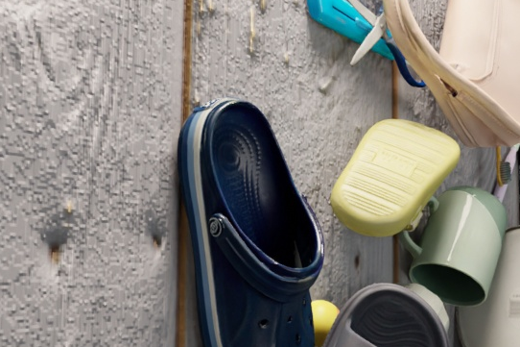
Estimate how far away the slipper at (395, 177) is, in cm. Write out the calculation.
Edge pixels: (427, 126), (356, 233)
Actual size parallel to the image plane ≈ 12.2 cm
Size in pixels = √((427 - 356)² + (233 - 126)²) = 128 px
Focal length ≈ 880 px
Distance from the camera = focal length × actual size / size in pixels = 880 × 12.2 / 128 = 83.9 cm
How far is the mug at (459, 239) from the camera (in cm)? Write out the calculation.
Edge pixels: (457, 186), (457, 306)
Actual size parallel to the image plane ≈ 12.5 cm
Size in pixels = 306 - 186 = 120 px
Distance from the camera = focal length × actual size / size in pixels = 880 × 12.5 / 120 = 91.7 cm
